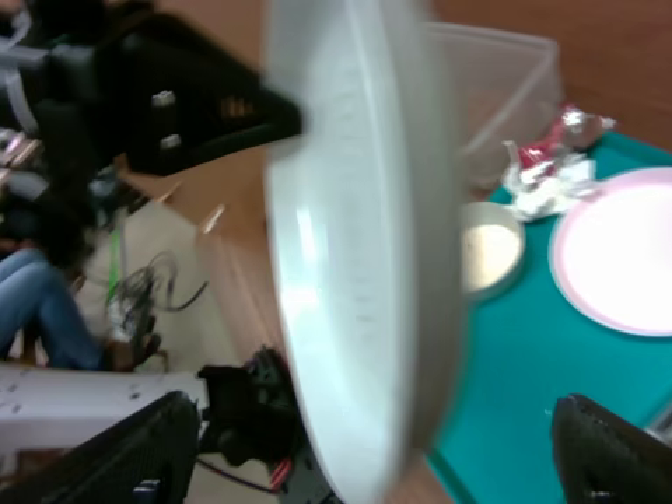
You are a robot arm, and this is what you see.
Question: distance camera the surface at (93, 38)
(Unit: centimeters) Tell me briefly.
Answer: Approximately 19.2 cm.

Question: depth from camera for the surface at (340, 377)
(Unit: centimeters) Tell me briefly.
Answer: It's about 20.7 cm away.

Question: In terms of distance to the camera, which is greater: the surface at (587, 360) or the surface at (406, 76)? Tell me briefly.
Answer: That's the surface at (587, 360).

